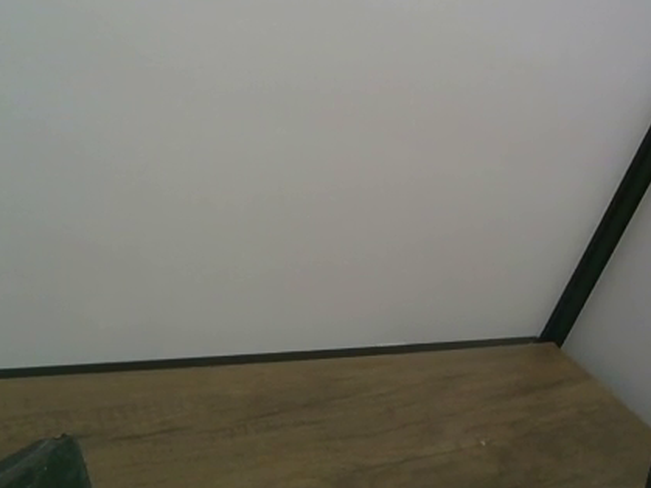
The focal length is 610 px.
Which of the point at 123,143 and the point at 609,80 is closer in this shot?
the point at 123,143

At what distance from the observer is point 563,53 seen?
0.722 metres

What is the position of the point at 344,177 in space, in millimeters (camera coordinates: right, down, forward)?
(21, -72, 672)

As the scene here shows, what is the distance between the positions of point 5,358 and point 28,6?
1.077ft

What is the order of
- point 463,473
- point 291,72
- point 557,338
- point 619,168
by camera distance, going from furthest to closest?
point 557,338 > point 619,168 > point 463,473 > point 291,72

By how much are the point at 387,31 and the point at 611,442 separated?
577 mm

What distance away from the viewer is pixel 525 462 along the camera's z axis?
671 millimetres

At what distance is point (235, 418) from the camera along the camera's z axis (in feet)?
1.995

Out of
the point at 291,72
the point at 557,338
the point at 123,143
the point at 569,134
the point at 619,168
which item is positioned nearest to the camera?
the point at 123,143

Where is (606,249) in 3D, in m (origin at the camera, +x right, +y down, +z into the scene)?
(0.445, 0.009, 0.934)

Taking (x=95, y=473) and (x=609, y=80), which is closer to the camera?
(x=95, y=473)

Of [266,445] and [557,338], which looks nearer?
[266,445]

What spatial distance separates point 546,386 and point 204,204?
1.765 feet

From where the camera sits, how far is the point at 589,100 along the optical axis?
2.569 feet

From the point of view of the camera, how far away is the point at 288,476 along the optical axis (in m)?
0.558

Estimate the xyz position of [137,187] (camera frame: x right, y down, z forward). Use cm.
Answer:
(-17.3, -5.2, 57.4)

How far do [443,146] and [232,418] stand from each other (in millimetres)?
384

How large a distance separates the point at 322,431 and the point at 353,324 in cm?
19.5

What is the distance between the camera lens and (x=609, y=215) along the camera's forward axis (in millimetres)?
923

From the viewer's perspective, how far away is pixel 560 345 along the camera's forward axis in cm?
101.0

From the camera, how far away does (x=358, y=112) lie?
25.16 inches

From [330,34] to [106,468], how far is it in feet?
1.418

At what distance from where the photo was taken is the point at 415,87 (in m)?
0.654
